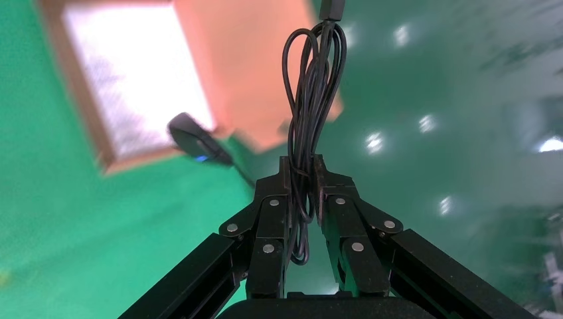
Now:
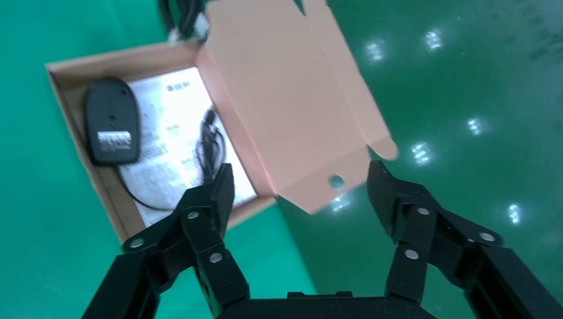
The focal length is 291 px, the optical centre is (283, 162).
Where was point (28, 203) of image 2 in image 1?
[9, 118]
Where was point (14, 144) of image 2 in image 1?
out of view
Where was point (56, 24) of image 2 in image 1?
out of view
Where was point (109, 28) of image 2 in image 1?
out of view
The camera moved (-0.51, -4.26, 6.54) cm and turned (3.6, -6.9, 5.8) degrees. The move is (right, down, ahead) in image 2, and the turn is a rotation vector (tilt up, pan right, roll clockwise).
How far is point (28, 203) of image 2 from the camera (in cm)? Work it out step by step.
Same point in image 1: (9, 118)
Lens distortion: small
With the camera's turn undone = (9, 118) rotated by (-3.6, 6.9, -5.8) degrees = (68, 163)
Parallax in x = 68 - 28 = 40 px
Pixels from centre = 68 - 283 = -215 px
Depth = (focal length * move right - pixels from centre * move ahead) / parallax = (291 * (-0.51) - (-215) * 6.54) / 40 = (-148.41 - (-1406.1)) / 40 = 1257.69 / 40 = 31.4 cm
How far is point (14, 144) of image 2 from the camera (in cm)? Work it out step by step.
Same point in image 1: out of view, so can't triangulate
Depth ≈ 31.9 cm
